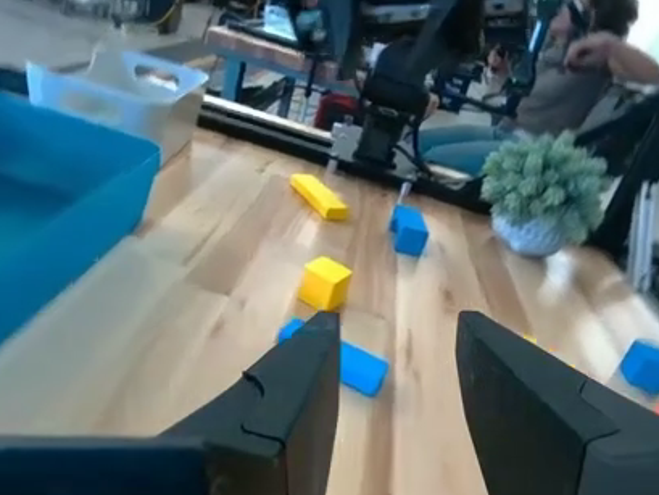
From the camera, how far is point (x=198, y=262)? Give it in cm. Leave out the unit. 43.0
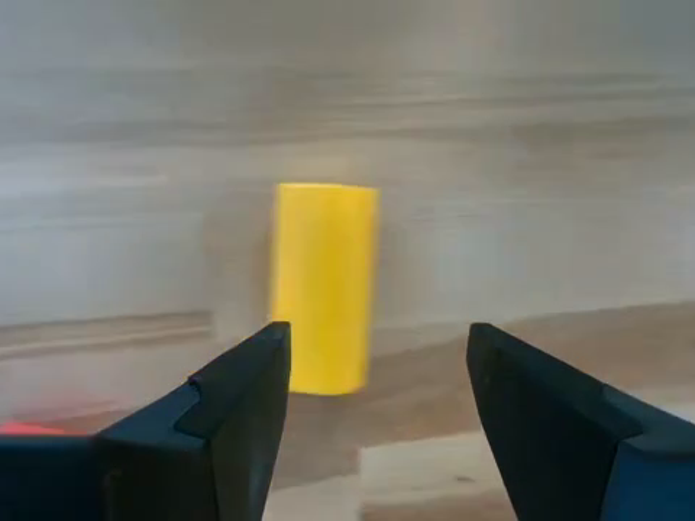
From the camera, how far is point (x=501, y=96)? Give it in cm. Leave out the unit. 16.3
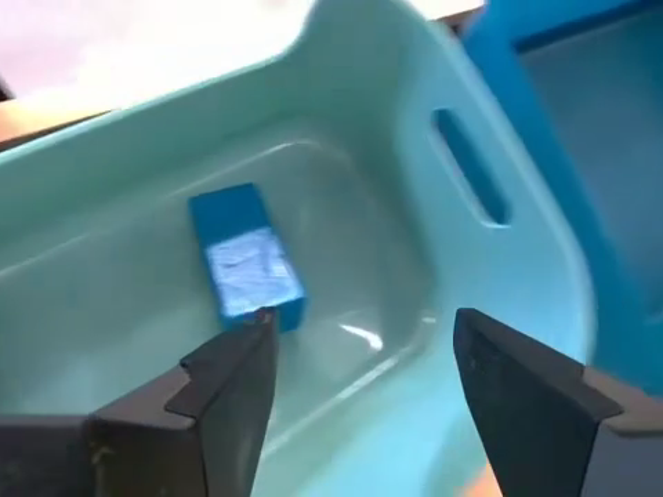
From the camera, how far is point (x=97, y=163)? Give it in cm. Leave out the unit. 15.2
